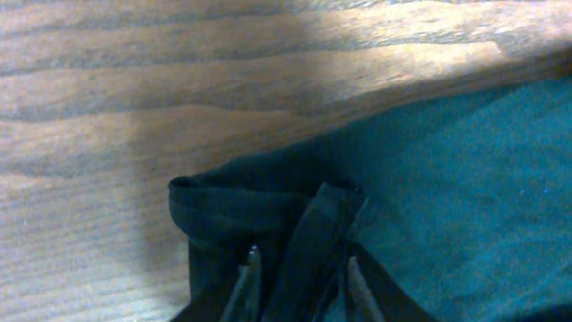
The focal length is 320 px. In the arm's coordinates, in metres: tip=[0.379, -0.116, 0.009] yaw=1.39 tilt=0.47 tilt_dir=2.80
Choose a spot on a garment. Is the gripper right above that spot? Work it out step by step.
Garment: pixel (468, 173)
Where the gripper would land: (290, 249)
Gap right in the image: about 0.063 m
Gap up in the image: about 0.025 m
Image right, in the arm's axes = (cos(yaw), sin(yaw)) = (cos(1.39), sin(1.39)) = (0.180, 0.984)
Image up, in the arm's axes = (-sin(yaw), cos(yaw)) = (-0.984, 0.180)
Move = gap right * image right + gap up * image up = 0.063 * (0.180, 0.984) + 0.025 * (-0.984, 0.180) = (-0.013, 0.066) m
Goal = tip + move = (0.379, -0.116) + (-0.013, 0.066) = (0.366, -0.050) m
Length of the move = sqrt((-0.013)^2 + 0.066^2) = 0.067 m
Lined up (within 0.02 m)? 0.067 >= 0.02, so no
